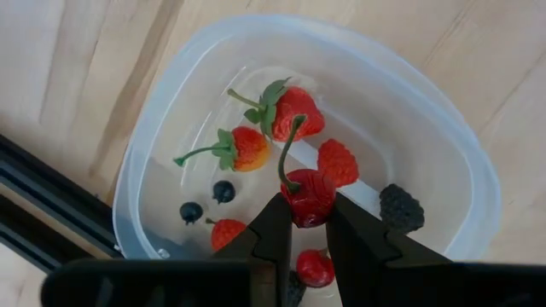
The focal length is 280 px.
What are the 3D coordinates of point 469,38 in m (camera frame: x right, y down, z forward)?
(0.106, -0.064, 0.150)

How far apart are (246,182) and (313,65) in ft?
0.290

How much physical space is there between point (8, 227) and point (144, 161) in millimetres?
169

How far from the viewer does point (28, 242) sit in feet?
0.740

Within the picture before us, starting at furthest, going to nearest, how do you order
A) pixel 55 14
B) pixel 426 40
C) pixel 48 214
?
pixel 48 214, pixel 55 14, pixel 426 40

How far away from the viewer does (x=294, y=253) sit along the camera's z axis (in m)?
0.195

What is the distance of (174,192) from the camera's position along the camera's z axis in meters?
0.204

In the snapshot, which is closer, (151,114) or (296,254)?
(151,114)

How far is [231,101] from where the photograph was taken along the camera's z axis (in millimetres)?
182

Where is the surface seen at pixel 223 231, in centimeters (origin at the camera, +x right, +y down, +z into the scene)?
(-3.4, 5.0, 18.3)

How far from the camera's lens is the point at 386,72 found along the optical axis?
16.1cm

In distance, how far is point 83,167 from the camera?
221 millimetres

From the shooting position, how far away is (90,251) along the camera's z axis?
0.230m

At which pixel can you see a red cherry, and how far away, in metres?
(308, 195), 0.092 metres

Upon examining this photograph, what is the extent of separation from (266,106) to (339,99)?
0.049 meters

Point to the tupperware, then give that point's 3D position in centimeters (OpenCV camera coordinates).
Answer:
(451, 170), at (10.7, 0.9, 16.7)

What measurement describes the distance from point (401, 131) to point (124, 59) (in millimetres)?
192

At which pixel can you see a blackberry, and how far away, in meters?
(401, 207), 0.153 meters

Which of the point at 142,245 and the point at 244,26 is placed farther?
the point at 142,245

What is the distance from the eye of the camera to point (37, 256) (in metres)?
0.229
